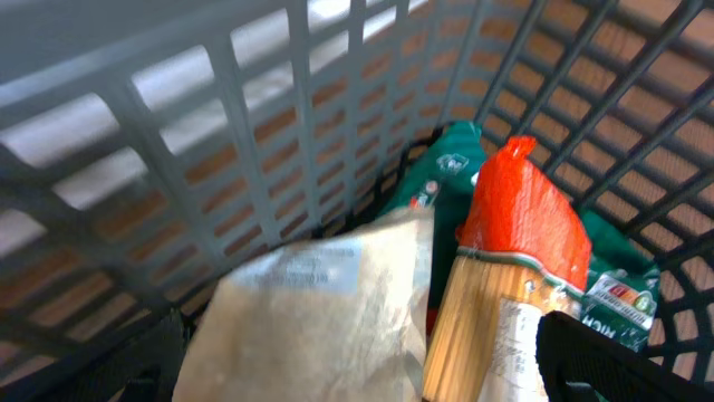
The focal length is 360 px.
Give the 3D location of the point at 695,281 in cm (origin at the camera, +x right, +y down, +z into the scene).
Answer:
(21.8, 5.2, 23.3)

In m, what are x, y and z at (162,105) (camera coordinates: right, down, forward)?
(-0.068, -0.033, 0.123)

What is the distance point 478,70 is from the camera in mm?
262

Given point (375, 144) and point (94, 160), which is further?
point (375, 144)

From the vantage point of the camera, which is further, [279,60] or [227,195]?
[227,195]

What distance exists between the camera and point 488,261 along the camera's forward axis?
172 millimetres

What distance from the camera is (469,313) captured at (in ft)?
0.562

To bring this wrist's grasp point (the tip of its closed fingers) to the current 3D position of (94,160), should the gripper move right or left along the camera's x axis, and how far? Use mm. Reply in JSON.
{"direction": "left", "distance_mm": 86}

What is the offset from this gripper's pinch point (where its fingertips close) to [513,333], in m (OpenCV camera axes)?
(0.067, 0.023, 0.060)

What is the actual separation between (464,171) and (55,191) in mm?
209

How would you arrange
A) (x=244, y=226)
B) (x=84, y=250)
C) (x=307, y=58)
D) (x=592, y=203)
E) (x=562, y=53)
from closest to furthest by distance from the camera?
(x=84, y=250) → (x=307, y=58) → (x=244, y=226) → (x=562, y=53) → (x=592, y=203)

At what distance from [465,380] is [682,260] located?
0.188 meters

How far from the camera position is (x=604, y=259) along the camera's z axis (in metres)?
0.232

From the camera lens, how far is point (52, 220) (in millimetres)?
118

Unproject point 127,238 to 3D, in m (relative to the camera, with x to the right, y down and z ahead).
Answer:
(-0.094, 0.015, 0.146)

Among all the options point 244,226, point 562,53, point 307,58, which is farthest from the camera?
point 562,53

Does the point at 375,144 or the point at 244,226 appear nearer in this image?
the point at 244,226

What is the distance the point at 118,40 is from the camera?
0.341ft

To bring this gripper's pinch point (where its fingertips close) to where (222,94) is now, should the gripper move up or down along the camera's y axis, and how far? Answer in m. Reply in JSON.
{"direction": "up", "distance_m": 0.075}

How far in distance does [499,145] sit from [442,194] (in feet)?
0.302

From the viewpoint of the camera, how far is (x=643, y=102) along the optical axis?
8.20 inches

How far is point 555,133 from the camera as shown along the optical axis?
254 millimetres

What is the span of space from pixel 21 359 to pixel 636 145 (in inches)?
13.05

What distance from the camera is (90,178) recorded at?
0.120 meters

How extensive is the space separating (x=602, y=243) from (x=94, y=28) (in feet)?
0.936

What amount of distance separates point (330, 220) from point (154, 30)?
0.185 m

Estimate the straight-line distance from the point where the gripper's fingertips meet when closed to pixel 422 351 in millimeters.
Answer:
94
